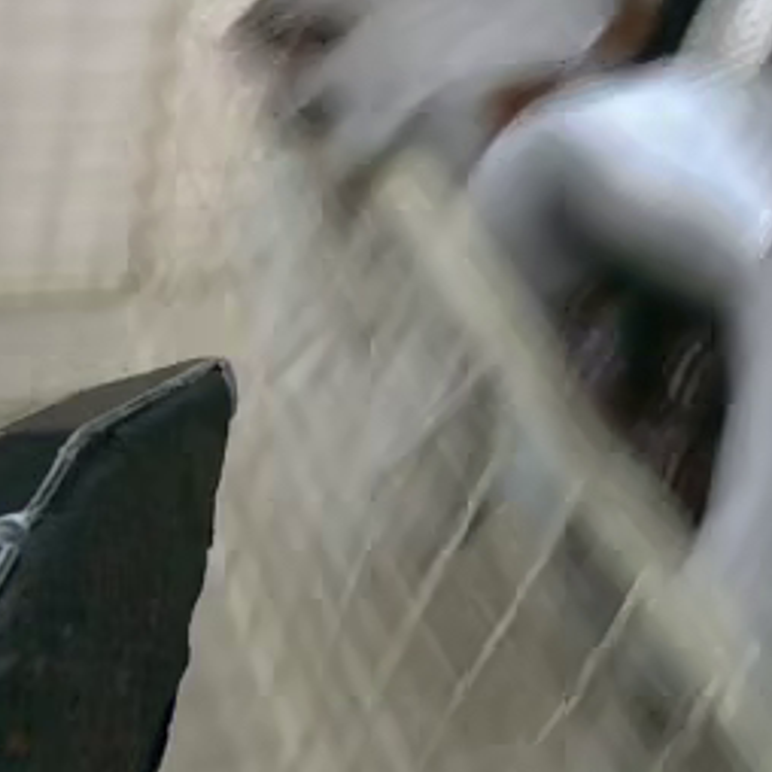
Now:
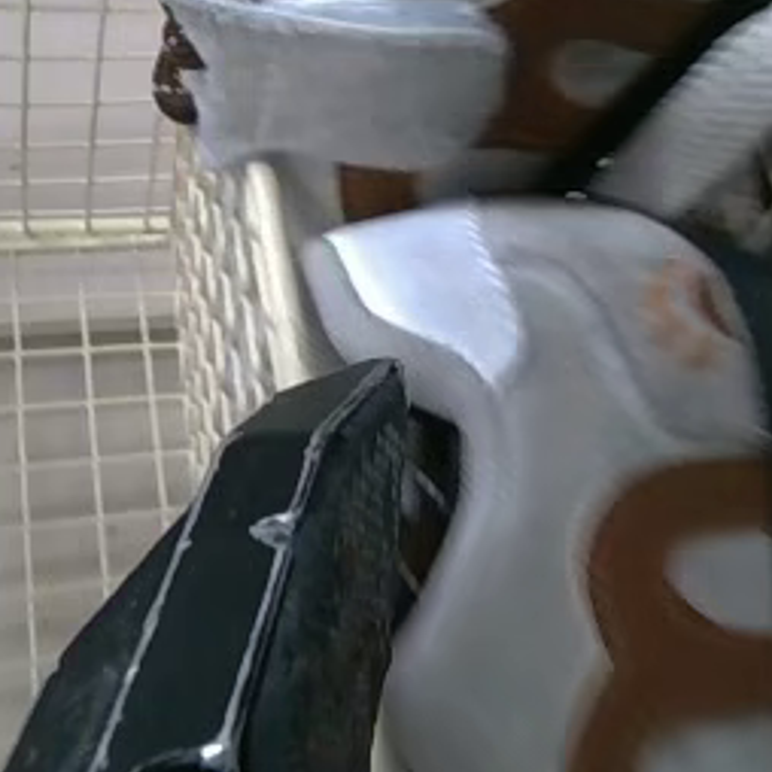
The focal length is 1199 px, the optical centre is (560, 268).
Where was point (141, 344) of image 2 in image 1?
hidden
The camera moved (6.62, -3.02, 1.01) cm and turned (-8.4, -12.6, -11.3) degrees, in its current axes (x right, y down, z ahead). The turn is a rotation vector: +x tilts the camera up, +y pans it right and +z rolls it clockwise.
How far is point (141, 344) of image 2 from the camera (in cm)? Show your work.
Same point in image 1: hidden, so can't triangulate
Estimated depth ≈ 28.2 cm
